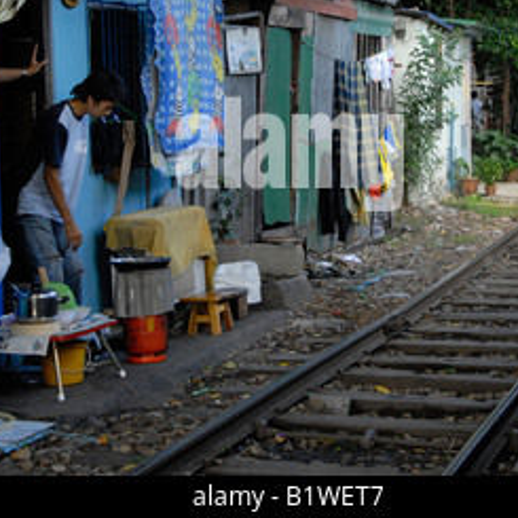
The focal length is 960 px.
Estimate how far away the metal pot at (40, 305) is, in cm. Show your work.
Endpoints: (17, 303), (59, 303)
True span ≈ 27.0 cm
Span in the image = 59 − 17 = 42 px
Depth = focal length × true span ÷ span in the image = 960 × 27.0 ÷ 42 = 617.1 cm
